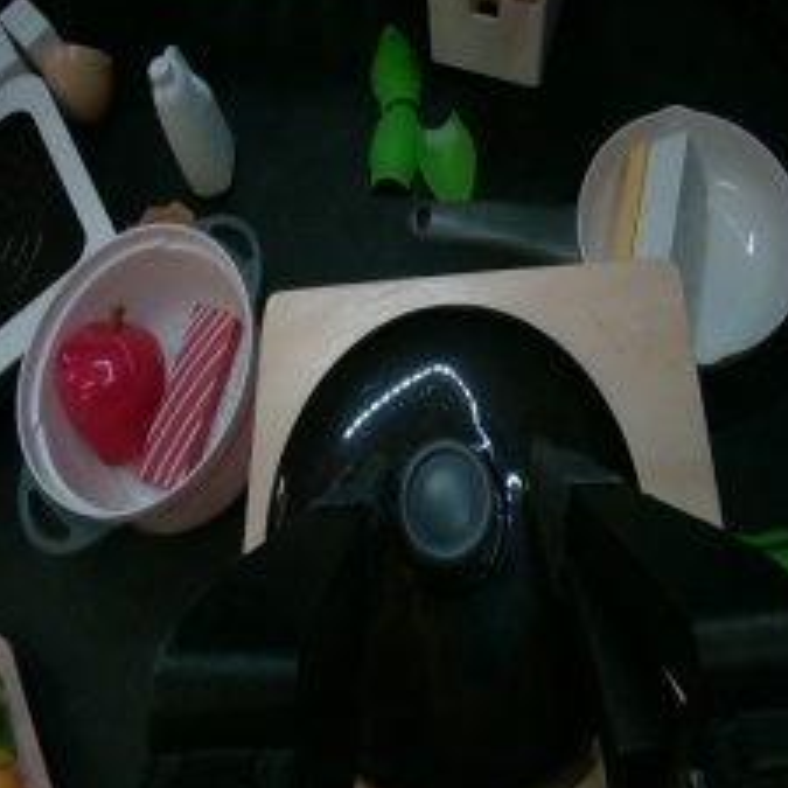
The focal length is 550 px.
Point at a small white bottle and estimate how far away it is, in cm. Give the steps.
Position in the image: (201, 145)
Edge pixels: (164, 134), (217, 108)
Size in pixels = √((217 - 164)² + (134 - 108)²) = 59 px
Physical size ≈ 3.3 cm
Distance from the camera = focal length × physical size / size in pixels = 550 × 3.3 / 59 = 30.8 cm
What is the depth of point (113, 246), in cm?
28.2
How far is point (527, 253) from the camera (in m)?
0.31
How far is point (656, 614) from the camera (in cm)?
8.2
